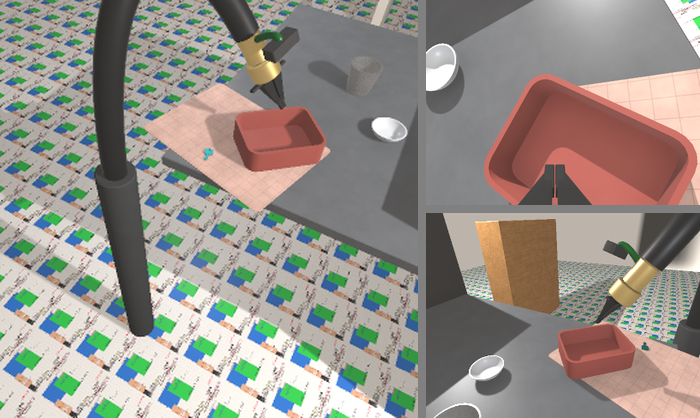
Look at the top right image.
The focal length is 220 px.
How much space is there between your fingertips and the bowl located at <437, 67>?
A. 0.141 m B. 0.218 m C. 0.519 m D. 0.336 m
D
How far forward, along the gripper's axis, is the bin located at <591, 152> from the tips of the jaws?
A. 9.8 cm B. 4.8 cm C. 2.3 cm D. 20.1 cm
A
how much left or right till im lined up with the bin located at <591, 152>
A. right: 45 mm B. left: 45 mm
A
